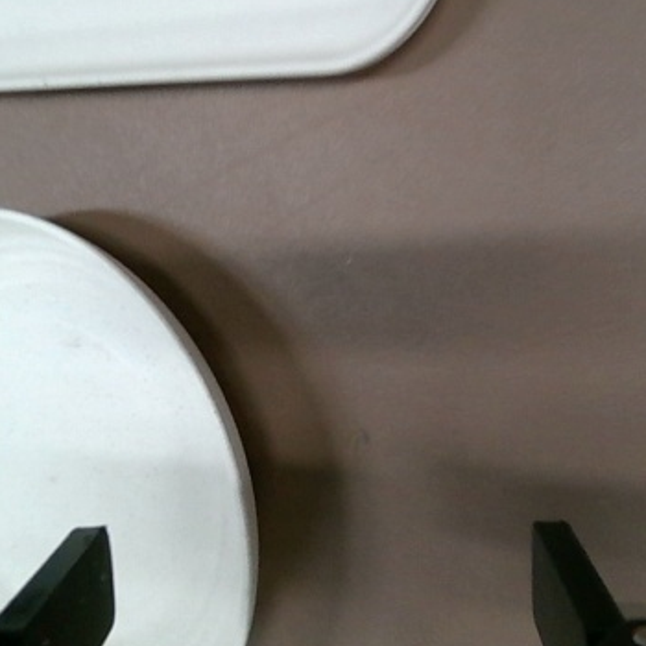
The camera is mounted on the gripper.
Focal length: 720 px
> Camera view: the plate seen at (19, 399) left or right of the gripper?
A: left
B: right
A
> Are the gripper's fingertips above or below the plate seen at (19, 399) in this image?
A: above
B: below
B
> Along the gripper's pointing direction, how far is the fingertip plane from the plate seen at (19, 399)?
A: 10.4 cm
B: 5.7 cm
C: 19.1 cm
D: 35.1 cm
A
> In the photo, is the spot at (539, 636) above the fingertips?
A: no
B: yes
A
